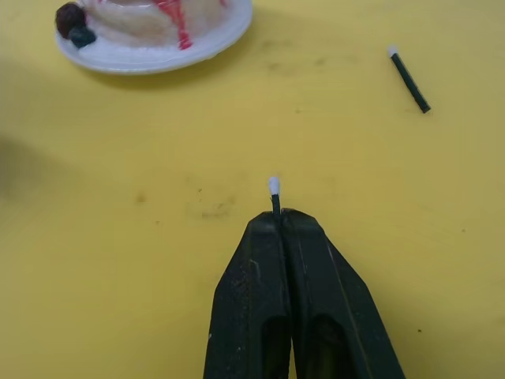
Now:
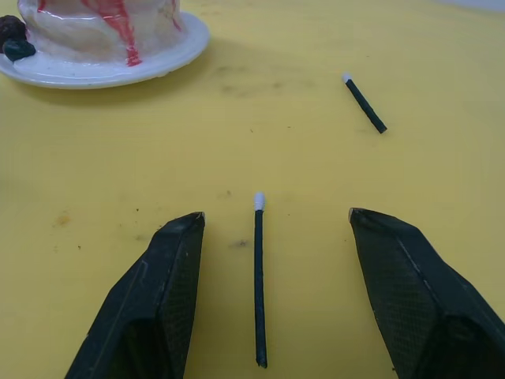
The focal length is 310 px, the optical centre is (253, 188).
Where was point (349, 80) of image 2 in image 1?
[395, 55]
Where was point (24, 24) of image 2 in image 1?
[83, 10]
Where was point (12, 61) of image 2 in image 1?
[77, 48]
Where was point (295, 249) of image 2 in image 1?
[339, 229]
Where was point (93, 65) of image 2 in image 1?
[148, 50]
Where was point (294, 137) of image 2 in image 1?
[338, 119]
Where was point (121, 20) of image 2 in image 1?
[173, 5]
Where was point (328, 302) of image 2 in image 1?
[367, 276]
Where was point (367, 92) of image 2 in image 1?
[413, 67]
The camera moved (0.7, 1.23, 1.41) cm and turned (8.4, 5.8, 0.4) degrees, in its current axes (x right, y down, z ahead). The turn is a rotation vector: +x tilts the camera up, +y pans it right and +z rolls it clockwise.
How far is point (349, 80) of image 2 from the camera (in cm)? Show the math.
Match in image 1: (395, 55)
Lens distortion: small
With the camera's turn undone = (395, 55) rotated by (-8.4, -5.8, -0.4) degrees = (352, 109)
Parallax in y = 109 - 80 = 29 px
Pixels from centre = 109 - 188 = -79 px
Depth = (focal length · move down - pixels from centre · move ahead) / parallax = (310 · 1.23 - (-79) · 1.41) / 29 = (381.3 - (-111.39)) / 29 = 492.69 / 29 = 17.0 cm
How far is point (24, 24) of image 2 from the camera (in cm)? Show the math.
Match in image 1: (83, 10)
Lens distortion: small
With the camera's turn undone = (83, 10) rotated by (-8.4, -5.8, -0.4) degrees = (53, 59)
Parallax in y = 59 - 24 = 35 px
Pixels from centre = 59 - 188 = -129 px
Depth = (focal length · move down - pixels from centre · move ahead) / parallax = (310 · 1.23 - (-129) · 1.41) / 35 = (381.3 - (-181.89)) / 35 = 563.19 / 35 = 16.1 cm
